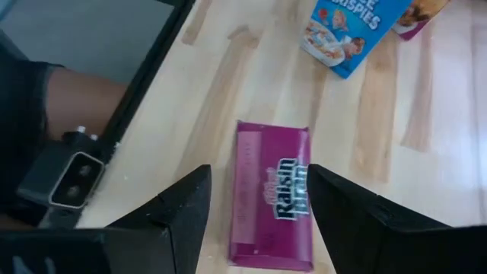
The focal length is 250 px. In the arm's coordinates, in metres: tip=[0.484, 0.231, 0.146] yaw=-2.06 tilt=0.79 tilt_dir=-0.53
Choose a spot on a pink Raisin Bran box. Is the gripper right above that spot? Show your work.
Pink Raisin Bran box: at (271, 242)
Where the gripper would land: (262, 184)
Error right in the picture ≈ 0.004 m
Error up in the picture ≈ -0.026 m
Picture right, in the arm's axes = (cos(yaw), sin(yaw)) = (cos(-2.06), sin(-2.06)) = (-0.470, -0.883)
Picture up, in the arm's axes = (-sin(yaw), cos(yaw)) = (0.883, -0.470)
Move = error right × picture right + error up × picture up = 0.004 × (-0.470, -0.883) + (-0.026) × (0.883, -0.470) = (-0.025, 0.009) m
New position = tip + move = (0.484, 0.231) + (-0.025, 0.009) = (0.459, 0.240) m
Length of the move = √((-0.025)² + 0.009²) = 0.027 m
Lined up (within 0.02 m)? 0.027 ≥ 0.02, so no
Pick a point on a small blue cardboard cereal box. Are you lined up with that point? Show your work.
Small blue cardboard cereal box: at (351, 23)
Where the gripper would land: (262, 184)
Error right in the picture ≈ 0.099 m
Error up in the picture ≈ 0.171 m
Picture right, in the arm's axes = (cos(yaw), sin(yaw)) = (cos(-2.06), sin(-2.06)) = (-0.470, -0.883)
Picture up, in the arm's axes = (-sin(yaw), cos(yaw)) = (0.883, -0.470)
Move = error right × picture right + error up × picture up = 0.099 × (-0.470, -0.883) + 0.171 × (0.883, -0.470) = (0.104, -0.168) m
New position = tip + move = (0.484, 0.231) + (0.104, -0.168) = (0.588, 0.063) m
Length of the move = √(0.104² + (-0.168)²) = 0.198 m
Lined up (within 0.02 m)? 0.198 ≥ 0.02, so no
